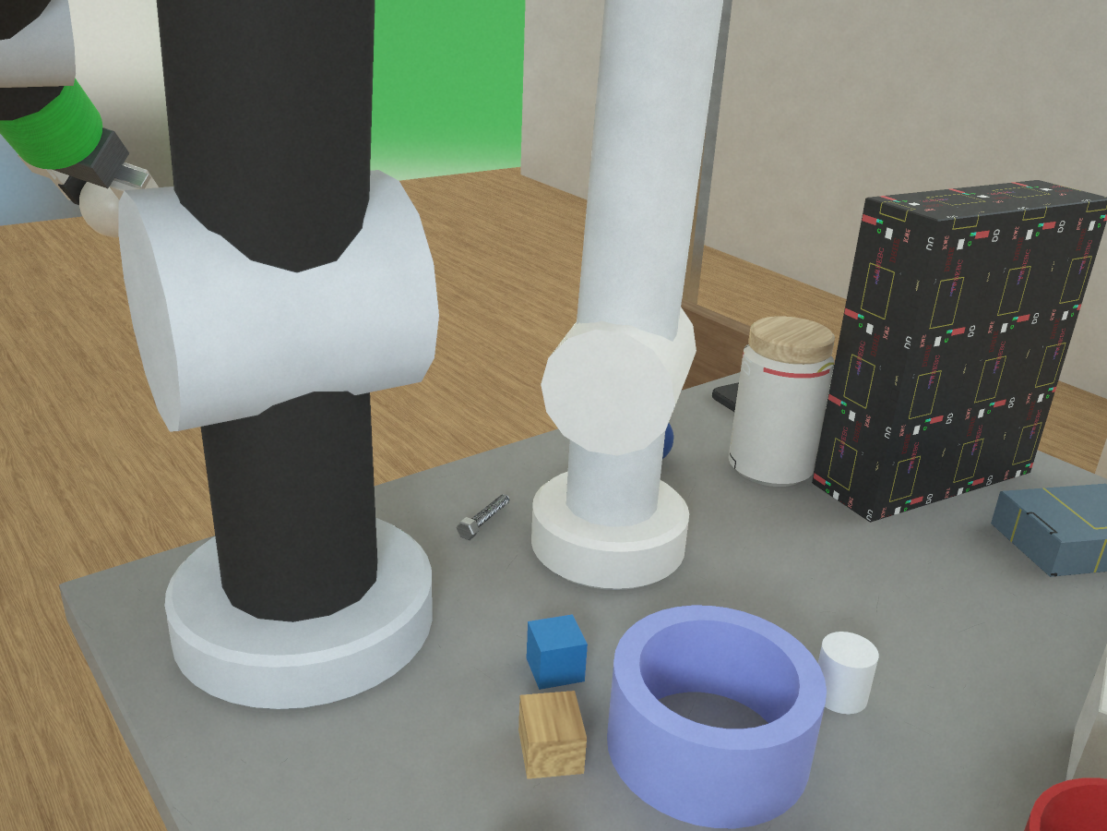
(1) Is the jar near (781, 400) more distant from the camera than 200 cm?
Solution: No
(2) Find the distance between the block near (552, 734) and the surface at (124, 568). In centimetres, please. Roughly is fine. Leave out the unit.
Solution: 30
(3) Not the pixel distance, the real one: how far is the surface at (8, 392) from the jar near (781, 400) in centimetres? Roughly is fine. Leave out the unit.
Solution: 277
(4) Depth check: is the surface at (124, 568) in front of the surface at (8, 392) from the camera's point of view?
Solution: Yes
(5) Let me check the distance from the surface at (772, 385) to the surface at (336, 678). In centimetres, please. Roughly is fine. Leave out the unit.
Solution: 36
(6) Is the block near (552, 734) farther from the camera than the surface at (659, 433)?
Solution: No
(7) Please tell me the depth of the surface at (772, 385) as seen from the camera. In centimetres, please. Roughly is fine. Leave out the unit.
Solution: 68
